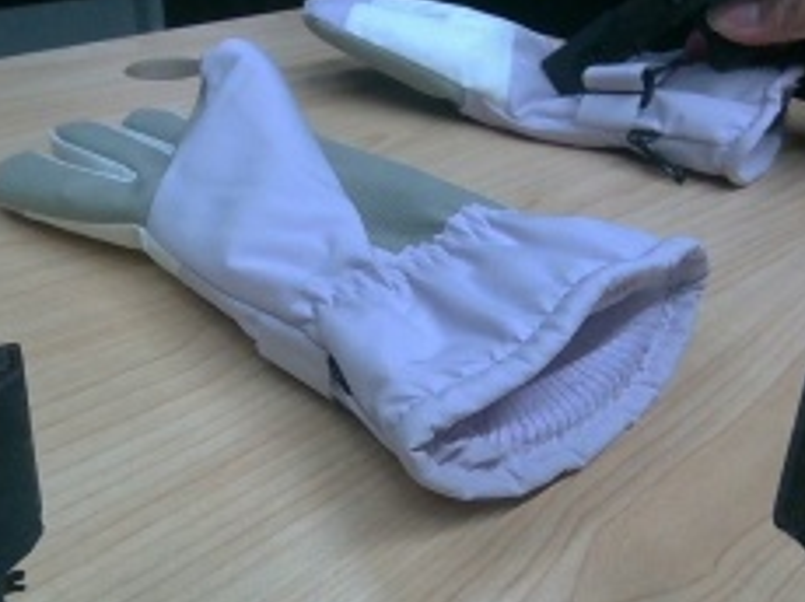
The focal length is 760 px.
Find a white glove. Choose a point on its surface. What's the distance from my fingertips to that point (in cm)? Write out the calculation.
Where the fingertips would meet: at (401, 401), depth ~ 11.4 cm
White glove: at (666, 110), depth ~ 32.9 cm
Forward = object depth - fingertip depth = 32.9 - 11.4 = 21.5 cm
Right of the fingertips ~ 13.4 cm
Down from the fingertips ~ -11.2 cm
Distance = sqrt(forward**2 + right**2 + down**2) = sqrt(21.5**2 + 13.4**2 + (-11.2)**2) = 27.7 cm
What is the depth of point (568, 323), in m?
0.17
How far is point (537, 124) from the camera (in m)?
0.36
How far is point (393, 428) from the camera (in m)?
0.16
